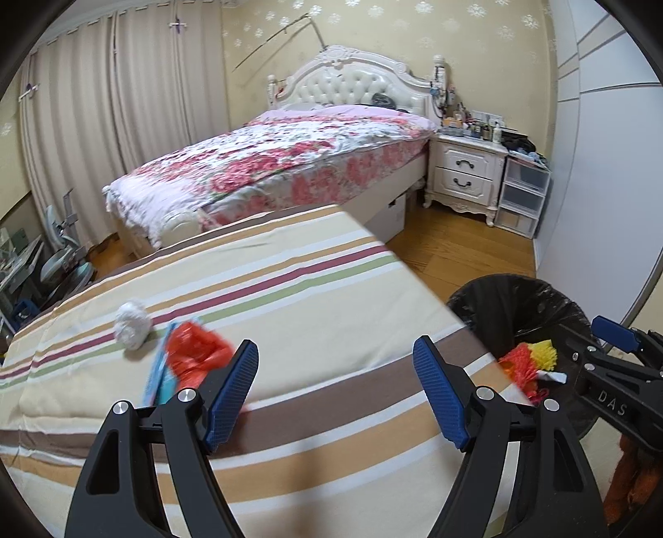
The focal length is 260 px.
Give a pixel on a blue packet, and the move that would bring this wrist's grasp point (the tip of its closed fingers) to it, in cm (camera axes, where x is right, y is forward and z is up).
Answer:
(160, 375), offset (-13.6, 2.2, -4.1)

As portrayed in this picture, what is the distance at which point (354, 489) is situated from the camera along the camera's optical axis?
103 millimetres

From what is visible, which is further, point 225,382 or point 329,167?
point 329,167

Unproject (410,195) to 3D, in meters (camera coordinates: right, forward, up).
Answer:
(0.491, 1.548, 0.538)

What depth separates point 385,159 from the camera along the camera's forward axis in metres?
1.041

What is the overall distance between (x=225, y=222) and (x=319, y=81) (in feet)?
7.185

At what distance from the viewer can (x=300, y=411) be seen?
144 millimetres

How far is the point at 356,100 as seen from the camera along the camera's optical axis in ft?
5.924

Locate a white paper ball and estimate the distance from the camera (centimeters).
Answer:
(131, 325), 17.1 centimeters

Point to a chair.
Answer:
(62, 257)

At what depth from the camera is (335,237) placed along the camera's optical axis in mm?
287

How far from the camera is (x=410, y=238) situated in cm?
143.7

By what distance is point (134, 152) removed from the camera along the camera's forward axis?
170.2 centimetres

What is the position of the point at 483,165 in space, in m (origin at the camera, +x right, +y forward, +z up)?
(0.945, 1.304, 0.719)

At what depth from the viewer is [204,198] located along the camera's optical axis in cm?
49.1

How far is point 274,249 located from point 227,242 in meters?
0.075

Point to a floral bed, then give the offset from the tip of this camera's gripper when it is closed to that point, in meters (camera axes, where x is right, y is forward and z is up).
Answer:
(265,162), offset (-0.192, 0.504, 0.358)

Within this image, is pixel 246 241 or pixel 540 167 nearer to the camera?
pixel 246 241

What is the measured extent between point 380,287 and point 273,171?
534 millimetres

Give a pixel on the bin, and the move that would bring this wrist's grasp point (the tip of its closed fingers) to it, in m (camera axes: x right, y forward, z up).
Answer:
[489, 302], offset (0.222, 0.185, 0.000)

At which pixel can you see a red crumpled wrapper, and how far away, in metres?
[195, 356], 0.141 metres

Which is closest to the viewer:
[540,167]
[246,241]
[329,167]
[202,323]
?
[202,323]

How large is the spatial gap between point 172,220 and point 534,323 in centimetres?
65.0
